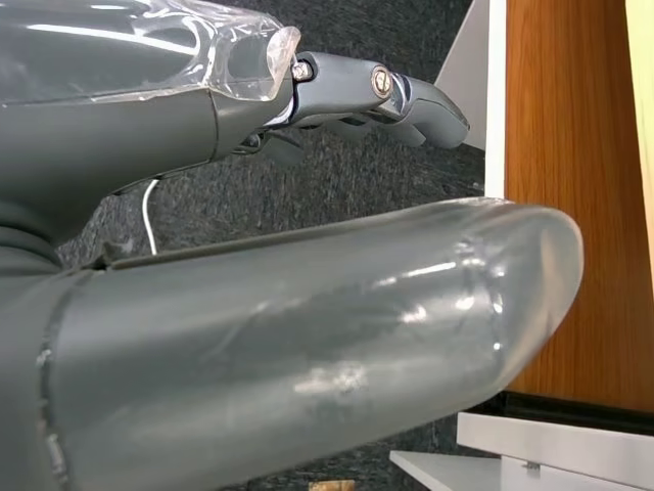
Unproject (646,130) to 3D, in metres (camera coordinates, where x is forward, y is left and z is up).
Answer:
(0.130, -0.100, 0.036)

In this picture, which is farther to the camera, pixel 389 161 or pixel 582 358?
pixel 389 161

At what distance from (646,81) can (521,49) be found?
16.4 cm

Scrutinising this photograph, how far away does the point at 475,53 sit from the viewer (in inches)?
34.28

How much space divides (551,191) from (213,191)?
2.386ft

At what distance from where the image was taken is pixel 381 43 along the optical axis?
1140 millimetres

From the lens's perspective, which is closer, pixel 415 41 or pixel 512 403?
pixel 512 403

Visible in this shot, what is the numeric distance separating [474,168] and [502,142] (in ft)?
3.088

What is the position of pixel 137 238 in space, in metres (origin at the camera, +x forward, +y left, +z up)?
(0.826, 0.345, 0.012)

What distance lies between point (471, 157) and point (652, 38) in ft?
3.481

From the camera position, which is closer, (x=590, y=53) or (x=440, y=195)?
(x=590, y=53)

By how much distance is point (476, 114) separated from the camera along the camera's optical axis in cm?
103.9

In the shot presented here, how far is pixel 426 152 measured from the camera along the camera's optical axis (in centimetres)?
109.8

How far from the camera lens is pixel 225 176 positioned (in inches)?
35.54

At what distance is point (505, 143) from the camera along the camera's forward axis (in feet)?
0.831

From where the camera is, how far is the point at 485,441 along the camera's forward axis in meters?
0.201

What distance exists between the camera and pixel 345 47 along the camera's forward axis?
1.097 meters

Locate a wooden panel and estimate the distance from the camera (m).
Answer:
[564,153], 0.270 m
